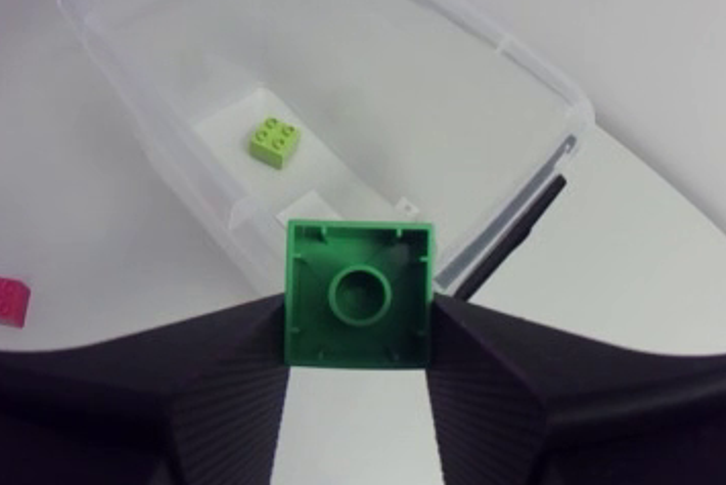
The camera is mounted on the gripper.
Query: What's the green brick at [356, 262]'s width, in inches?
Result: 1.2 in
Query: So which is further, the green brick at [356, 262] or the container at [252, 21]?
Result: the container
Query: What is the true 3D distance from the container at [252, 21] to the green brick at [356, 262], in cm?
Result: 32.4 cm
